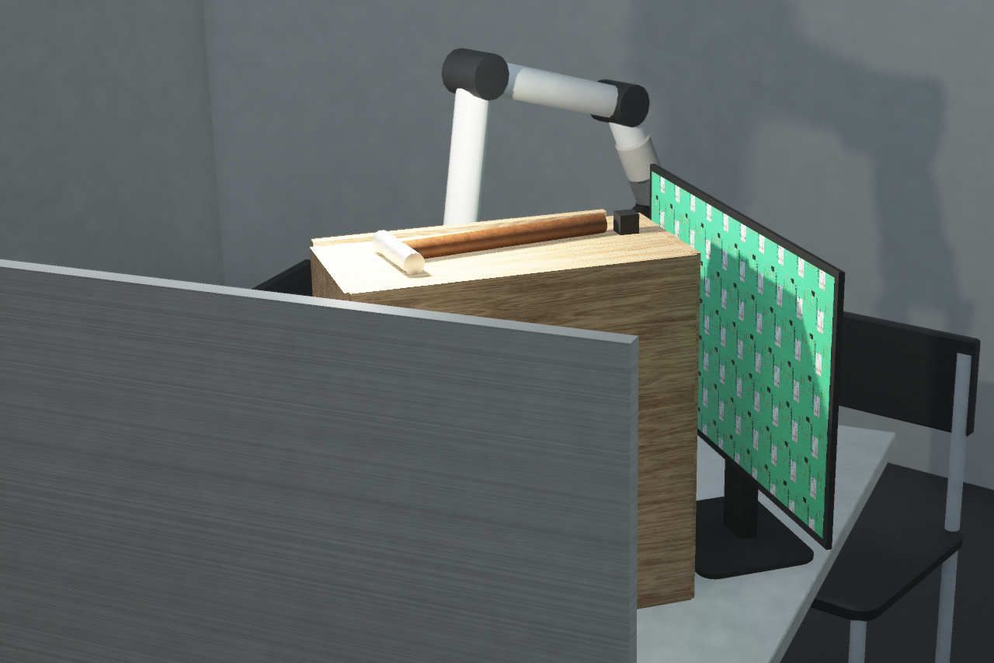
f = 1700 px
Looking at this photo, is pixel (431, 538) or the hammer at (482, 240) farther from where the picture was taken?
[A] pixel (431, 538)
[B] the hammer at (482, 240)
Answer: [B]
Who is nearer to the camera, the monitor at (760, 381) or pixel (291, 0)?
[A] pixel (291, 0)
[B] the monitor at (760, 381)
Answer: [B]
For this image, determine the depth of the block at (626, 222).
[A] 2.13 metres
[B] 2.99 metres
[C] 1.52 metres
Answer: [A]
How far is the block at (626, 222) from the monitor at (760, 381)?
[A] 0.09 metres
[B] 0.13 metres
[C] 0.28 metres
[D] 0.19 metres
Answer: [C]
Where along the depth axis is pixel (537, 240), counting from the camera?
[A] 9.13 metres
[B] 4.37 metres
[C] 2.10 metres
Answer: [C]
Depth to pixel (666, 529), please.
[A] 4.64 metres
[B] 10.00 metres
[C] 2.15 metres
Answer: [C]
